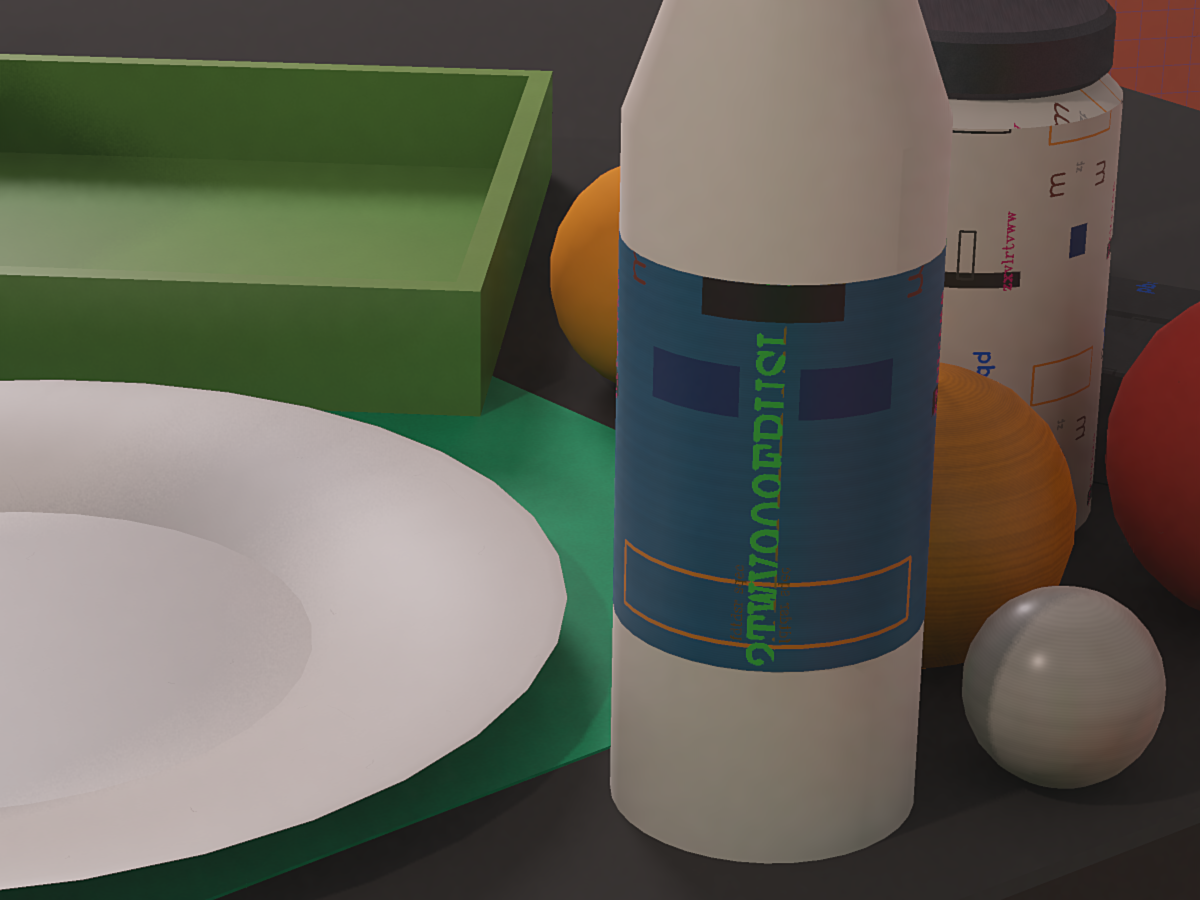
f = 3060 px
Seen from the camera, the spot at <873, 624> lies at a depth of 56.5 centimeters.
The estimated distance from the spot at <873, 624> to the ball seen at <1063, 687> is 4.4 centimeters.
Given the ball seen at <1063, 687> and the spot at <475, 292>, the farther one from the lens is the spot at <475, 292>.
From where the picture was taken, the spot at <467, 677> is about 61.5 centimeters away.
